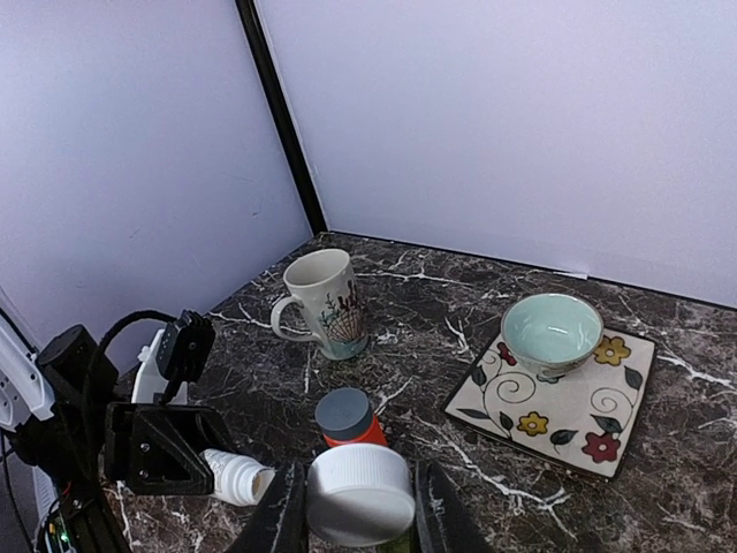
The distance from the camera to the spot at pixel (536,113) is 51 cm.
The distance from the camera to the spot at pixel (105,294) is 66 cm.
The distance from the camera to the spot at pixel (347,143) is 81 cm.
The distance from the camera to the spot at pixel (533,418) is 38 cm.
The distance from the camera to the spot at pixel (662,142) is 40 cm.
